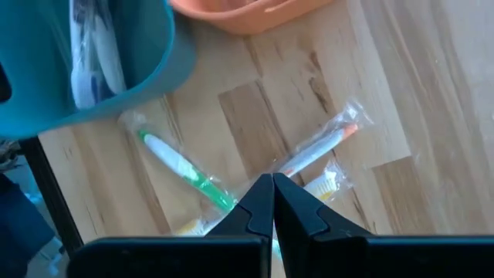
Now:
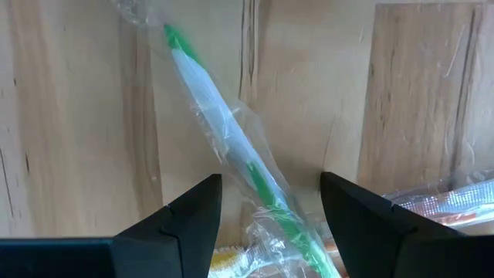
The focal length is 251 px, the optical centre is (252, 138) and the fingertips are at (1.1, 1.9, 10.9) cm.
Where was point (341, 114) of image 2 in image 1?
[224, 146]
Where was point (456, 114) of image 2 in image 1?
[274, 125]
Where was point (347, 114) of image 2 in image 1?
[227, 145]
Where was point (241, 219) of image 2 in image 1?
[200, 205]
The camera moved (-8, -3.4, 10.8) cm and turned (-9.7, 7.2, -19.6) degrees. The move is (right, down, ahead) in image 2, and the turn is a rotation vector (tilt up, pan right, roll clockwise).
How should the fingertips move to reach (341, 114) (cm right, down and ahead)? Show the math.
Same point in image 1: (224, 146)
Lens distortion: small
Without the rotation = (224, 146) rotated by (9.7, -7.2, 19.6) degrees = (198, 88)
Shift in x = 198 - 341 = -143 px
Pixels from centre = 198 - 252 = -54 px
Depth = (focal length * move right - pixels from centre * move ahead) / shift = (251 * (-8) - (-54) * 10.8) / (-143) = (-2008 - (-583.2)) / (-143) = -1424.8 / (-143) = 10.0 cm
Right of the camera = (x - centre x) * depth / focal length = (341 - 252) * 10.0 / 251 = 3.5 cm
Down from the camera = (y - centre y) * depth / focal length = (114 - 138) * 10.0 / 251 = -1.0 cm
From the fingertips = (right, down, depth) - fingertips = (3.5, -1.0, 10.0) - (1.1, 1.9, 10.9) = (2.4, -2.9, -0.9) cm
Between the fingers? no
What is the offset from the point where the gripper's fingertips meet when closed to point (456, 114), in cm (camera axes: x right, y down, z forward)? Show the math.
Same point in image 1: (274, 125)
Lens distortion: small
Without the rotation = (274, 125) rotated by (9.7, -7.2, 19.6) degrees = (254, 85)
Shift in x = 254 - 456 = -202 px
Pixels from centre = 254 - 252 = 2 px
Depth = (focal length * move right - pixels from centre * move ahead) / shift = (251 * (-8) - 2 * 10.8) / (-202) = (-2008 - 21.6) / (-202) = -2029.6 / (-202) = 10.0 cm
Right of the camera ≈ 8.3 cm
Down from the camera ≈ -1.0 cm
From the fingertips = (right, down, depth) - fingertips = (8.3, -1.0, 10.0) - (1.1, 1.9, 10.9) = (7.2, -2.9, -0.9) cm
Between the fingers? no
